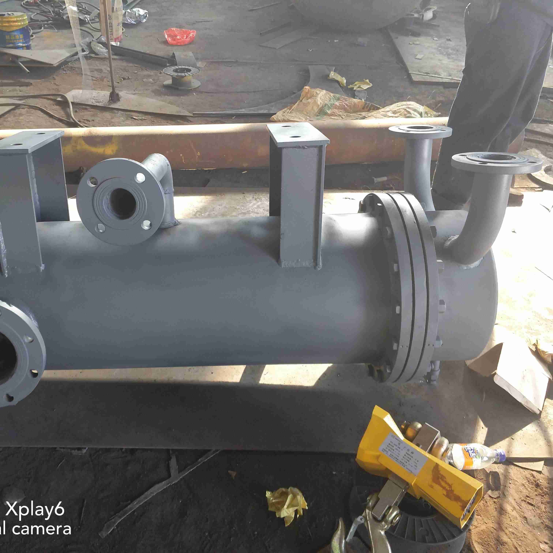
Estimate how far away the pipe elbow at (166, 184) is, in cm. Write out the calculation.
Edges: (151, 154), (173, 226)
True span: about 17.4 cm
Apparent span = sqrt((173 - 151)^2 + (226 - 154)^2) = 75 px
Focal length: about 530 px
Distance from the camera = focal length * true span / apparent span = 530 * 17.4 / 75 = 123.0 cm
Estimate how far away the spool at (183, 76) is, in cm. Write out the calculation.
Edges: (164, 82), (200, 83)
True span: about 26.4 cm
Apparent span = sqrt((200 - 164)^2 + (83 - 82)^2) = 36 px
Distance from the camera = focal length * true span / apparent span = 530 * 26.4 / 36 = 388.7 cm
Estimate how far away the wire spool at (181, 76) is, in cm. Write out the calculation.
Edges: (163, 83), (200, 83)
True span: about 26.5 cm
Apparent span = 200 - 163 = 37 px
Distance from the camera = focal length * true span / apparent span = 530 * 26.5 / 37 = 379.6 cm
